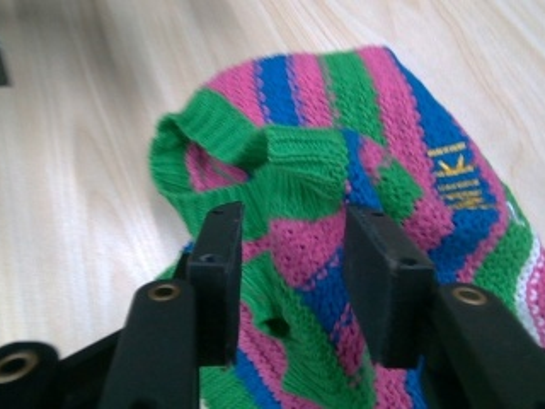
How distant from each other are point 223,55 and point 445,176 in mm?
131

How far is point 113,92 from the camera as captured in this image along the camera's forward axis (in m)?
0.20

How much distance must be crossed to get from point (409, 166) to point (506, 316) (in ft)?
0.28

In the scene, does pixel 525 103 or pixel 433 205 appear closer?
pixel 433 205

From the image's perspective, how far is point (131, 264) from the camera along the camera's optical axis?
163 millimetres

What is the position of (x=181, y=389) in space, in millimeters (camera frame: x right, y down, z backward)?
(-12, 23, -46)

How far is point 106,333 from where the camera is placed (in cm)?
15.3

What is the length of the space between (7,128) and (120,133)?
68mm

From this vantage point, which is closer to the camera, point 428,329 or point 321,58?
point 428,329

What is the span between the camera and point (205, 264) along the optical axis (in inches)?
2.76

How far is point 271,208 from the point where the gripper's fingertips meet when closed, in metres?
0.02

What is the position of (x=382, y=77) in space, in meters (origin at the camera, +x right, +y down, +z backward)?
(0.045, -0.053, -0.155)

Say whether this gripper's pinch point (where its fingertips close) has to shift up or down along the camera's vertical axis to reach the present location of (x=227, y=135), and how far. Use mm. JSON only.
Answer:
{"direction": "up", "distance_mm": 34}

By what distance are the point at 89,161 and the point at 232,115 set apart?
0.09 meters

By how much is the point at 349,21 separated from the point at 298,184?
0.12 meters

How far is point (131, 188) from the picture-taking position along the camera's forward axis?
6.97 inches

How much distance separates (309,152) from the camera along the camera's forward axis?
0.12 m

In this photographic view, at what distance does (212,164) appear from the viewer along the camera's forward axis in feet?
0.51

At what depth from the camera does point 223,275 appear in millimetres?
70

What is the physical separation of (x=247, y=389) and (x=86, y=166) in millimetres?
132

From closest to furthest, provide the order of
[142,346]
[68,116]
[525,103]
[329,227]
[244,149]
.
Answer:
[142,346]
[329,227]
[244,149]
[525,103]
[68,116]

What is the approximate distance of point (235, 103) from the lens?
0.510 feet

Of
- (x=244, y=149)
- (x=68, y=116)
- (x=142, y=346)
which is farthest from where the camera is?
(x=68, y=116)

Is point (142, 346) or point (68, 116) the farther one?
point (68, 116)

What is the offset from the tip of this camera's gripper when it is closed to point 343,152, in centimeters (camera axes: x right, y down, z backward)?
(1.9, -2.3, -0.9)

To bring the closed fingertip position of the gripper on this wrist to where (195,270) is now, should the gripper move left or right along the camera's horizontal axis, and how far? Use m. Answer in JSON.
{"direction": "left", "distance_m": 0.019}

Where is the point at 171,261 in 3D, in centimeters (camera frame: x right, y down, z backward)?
(-4.5, 2.5, -16.1)
